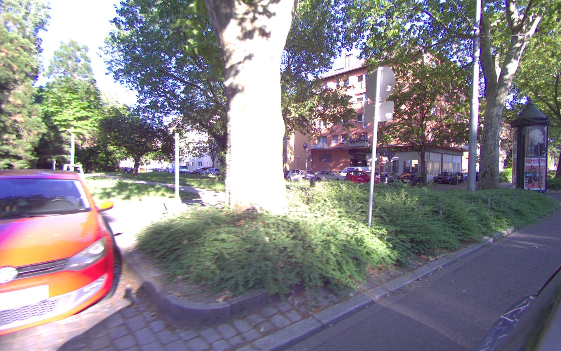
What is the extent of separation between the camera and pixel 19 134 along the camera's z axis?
29.3 meters

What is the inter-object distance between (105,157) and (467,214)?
52765 millimetres

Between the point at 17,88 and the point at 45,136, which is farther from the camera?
the point at 45,136

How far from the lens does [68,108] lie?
13648 millimetres

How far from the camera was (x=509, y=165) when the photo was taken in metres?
60.9

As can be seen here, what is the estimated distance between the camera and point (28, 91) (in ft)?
85.0

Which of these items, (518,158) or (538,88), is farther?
(538,88)

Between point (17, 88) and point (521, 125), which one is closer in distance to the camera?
point (521, 125)

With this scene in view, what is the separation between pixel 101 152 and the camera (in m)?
48.3

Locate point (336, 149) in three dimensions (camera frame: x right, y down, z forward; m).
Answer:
(9.40, -3.41, 45.81)

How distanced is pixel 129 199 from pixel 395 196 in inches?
377

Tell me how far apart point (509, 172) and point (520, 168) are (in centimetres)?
4136

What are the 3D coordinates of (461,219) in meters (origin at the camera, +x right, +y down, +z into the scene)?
(4.43, 1.10, 6.95)

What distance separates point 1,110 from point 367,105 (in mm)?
32677

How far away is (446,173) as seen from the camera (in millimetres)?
36444

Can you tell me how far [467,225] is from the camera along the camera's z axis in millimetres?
6729

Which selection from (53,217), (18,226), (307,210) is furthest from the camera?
(307,210)

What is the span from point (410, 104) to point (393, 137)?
3.85 m

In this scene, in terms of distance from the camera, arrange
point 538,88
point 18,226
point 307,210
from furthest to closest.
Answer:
1. point 538,88
2. point 307,210
3. point 18,226

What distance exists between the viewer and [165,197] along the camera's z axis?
12012 mm

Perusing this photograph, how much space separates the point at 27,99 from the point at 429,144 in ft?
127

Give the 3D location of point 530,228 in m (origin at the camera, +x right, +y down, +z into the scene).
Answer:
(7.12, 1.53, 8.15)

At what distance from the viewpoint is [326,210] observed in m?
5.46
